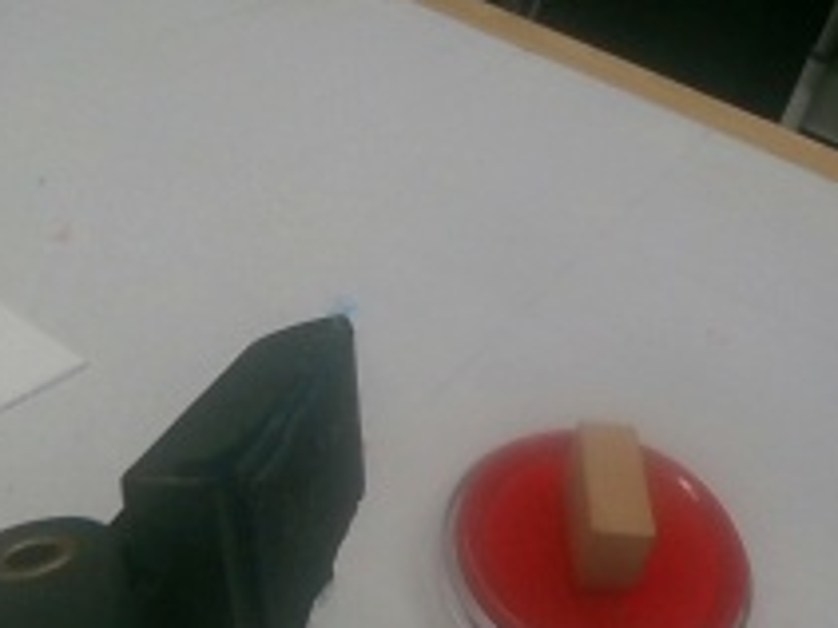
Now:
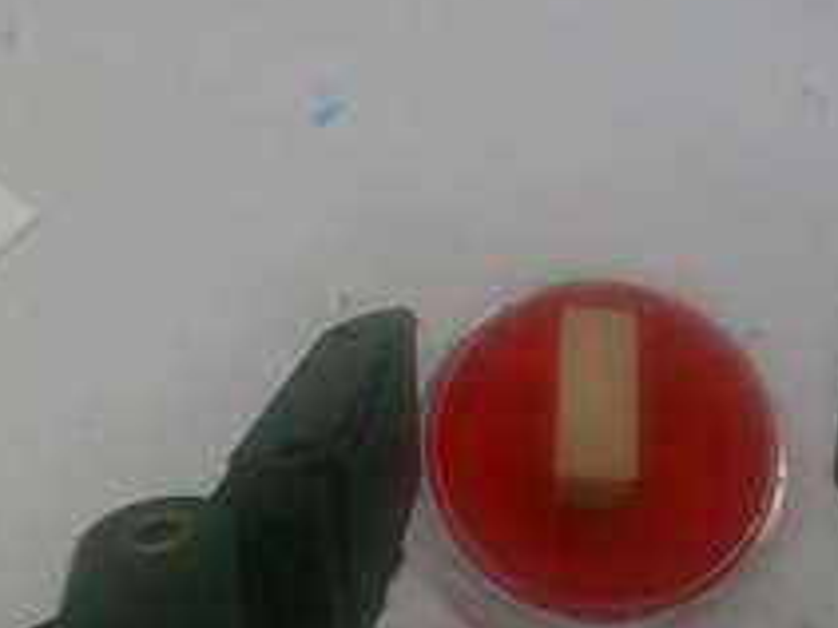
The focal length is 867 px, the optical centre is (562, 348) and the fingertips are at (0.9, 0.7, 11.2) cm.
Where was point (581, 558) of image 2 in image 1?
[601, 627]
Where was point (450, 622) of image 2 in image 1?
out of view
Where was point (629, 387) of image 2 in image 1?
[641, 471]
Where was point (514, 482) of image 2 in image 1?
[538, 567]
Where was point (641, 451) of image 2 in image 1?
[655, 523]
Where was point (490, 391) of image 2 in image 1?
[507, 500]
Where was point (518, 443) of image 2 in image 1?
[535, 539]
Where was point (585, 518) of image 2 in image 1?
[603, 596]
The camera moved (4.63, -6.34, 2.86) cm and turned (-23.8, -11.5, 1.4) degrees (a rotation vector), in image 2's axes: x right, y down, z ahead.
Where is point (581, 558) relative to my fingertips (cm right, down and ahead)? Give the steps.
In image 1: (601, 627)
Lens distortion: small
With the camera's turn undone = (601, 627) rotated by (23.8, 11.5, -1.4) degrees = (779, 256)
Parallax in y = 256 - 558 = -302 px
Pixels from centre = 256 - 348 = -92 px
Depth = (focal length * move down - pixels from centre * move ahead) / parallax = (867 * (-6.34) - (-92) * 2.86) / (-302) = (-5496.78 - (-263.12)) / (-302) = -5233.66 / (-302) = 17.3 cm
Right of the camera = (x - centre x) * depth / focal length = (581 - 562) * 17.3 / 867 = 0.4 cm
Down from the camera = (y - centre y) * depth / focal length = (558 - 348) * 17.3 / 867 = 4.2 cm
From the fingertips = (right, down, depth) - fingertips = (0.4, 4.2, 17.3) - (0.9, 0.7, 11.2) = (-0.5, 3.5, 6.1) cm
Would closing now pinch that exact spot? no
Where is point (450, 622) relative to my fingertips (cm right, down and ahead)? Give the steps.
In image 1: out of view, so can't triangulate
Depth by eye: about 18.0 cm
Right of the camera = (x - centre x) * depth / focal length = (450 - 562) * 18.0 / 867 = -2.3 cm
Down from the camera = (y - centre y) * depth / focal length = (622 - 348) * 18.0 / 867 = 5.7 cm
From the fingertips = (right, down, depth) - fingertips = (-2.3, 5.7, 18.0) - (0.9, 0.7, 11.2) = (-3.2, 5.0, 6.8) cm
Would closing now pinch that exact spot? no
